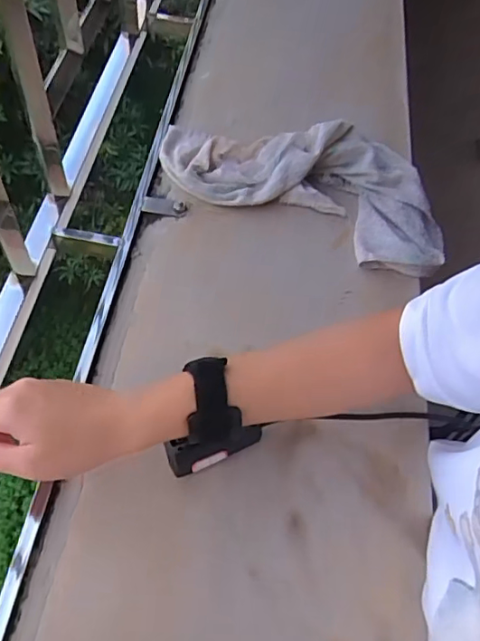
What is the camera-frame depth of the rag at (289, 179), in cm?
58.5
